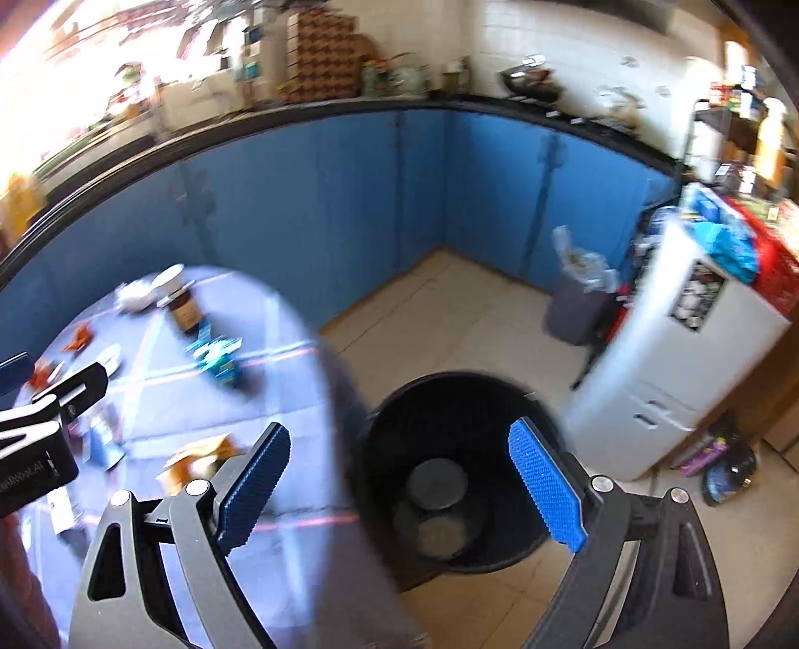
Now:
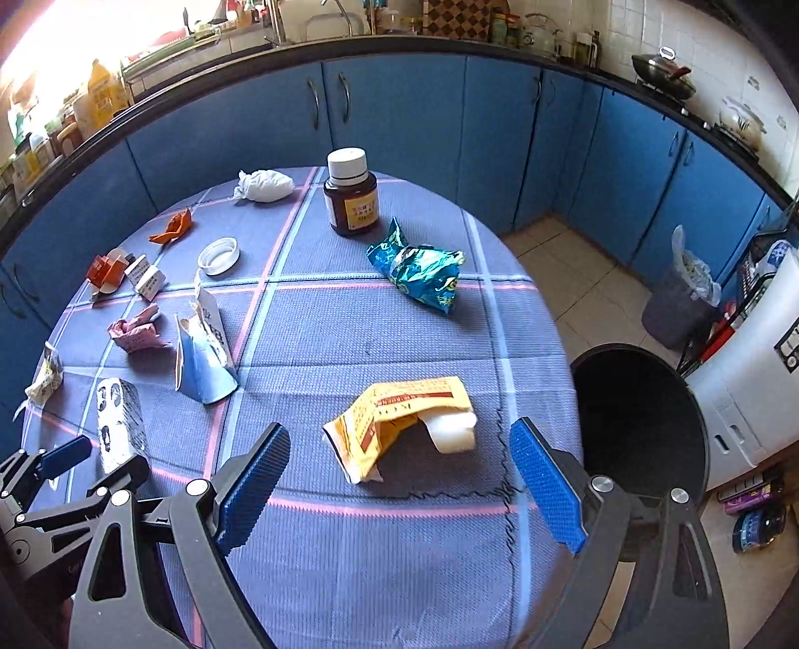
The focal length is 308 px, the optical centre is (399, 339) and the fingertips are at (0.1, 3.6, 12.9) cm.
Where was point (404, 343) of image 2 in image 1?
[206, 414]
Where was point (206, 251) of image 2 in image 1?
[102, 356]
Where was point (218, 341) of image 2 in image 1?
[106, 426]
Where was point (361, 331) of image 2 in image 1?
[184, 410]
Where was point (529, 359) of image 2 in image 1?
[294, 412]
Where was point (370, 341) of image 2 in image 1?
[188, 416]
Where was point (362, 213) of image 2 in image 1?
[188, 318]
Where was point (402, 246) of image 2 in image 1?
[209, 340]
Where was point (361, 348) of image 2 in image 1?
[183, 421]
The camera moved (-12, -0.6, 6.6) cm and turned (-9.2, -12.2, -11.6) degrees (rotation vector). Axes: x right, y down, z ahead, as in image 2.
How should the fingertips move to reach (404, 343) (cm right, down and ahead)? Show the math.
In image 1: (206, 414)
Lens distortion: too large to triangulate
Depth ≈ 18.7 cm
Right of the camera = (x - centre x) × depth / focal length = (404 - 399) × 18.7 / 308 = 0.3 cm
Down from the camera = (y - centre y) × depth / focal length = (343 - 339) × 18.7 / 308 = 0.2 cm
From the fingertips = (right, down, depth) - fingertips = (0.3, 0.2, 18.7) - (0.1, 3.6, 12.9) = (0.2, -3.4, 5.8) cm
Would closing now pinch that exact spot? no
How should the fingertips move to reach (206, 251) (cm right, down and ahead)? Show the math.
In image 1: (102, 356)
Lens distortion: too large to triangulate
Depth ≈ 23.9 cm
Right of the camera ≈ -18.0 cm
Down from the camera ≈ -8.2 cm
From the fingertips = (right, down, depth) - fingertips = (-18.0, -8.2, 23.9) - (0.1, 3.6, 12.9) = (-18.1, -11.8, 11.0) cm
Would closing now pinch that exact spot? no
